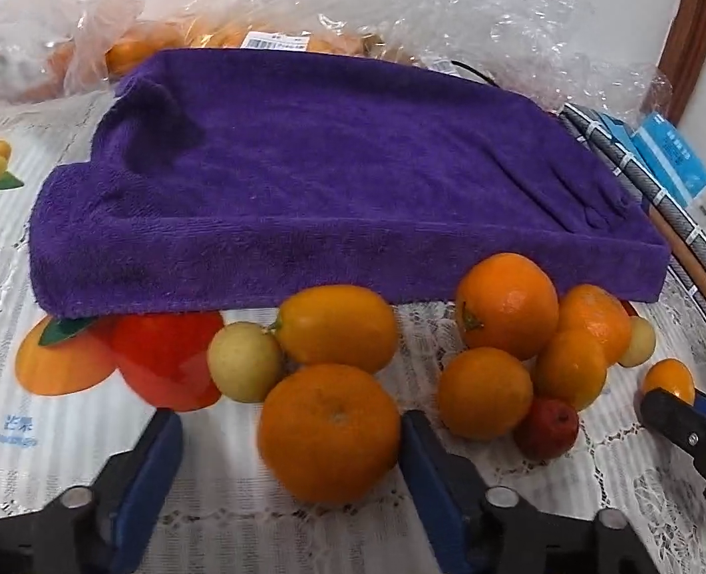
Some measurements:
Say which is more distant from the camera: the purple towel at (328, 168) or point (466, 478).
The purple towel at (328, 168).

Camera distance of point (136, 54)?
10.8 inches.

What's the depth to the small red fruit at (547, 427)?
5.1 inches.

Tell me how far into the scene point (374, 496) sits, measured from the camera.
4.6 inches.

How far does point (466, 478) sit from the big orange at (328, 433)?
1.4 inches.

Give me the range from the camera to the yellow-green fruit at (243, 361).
4.6 inches.

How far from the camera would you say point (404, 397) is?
5.7 inches.

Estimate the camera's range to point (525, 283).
5.7 inches.

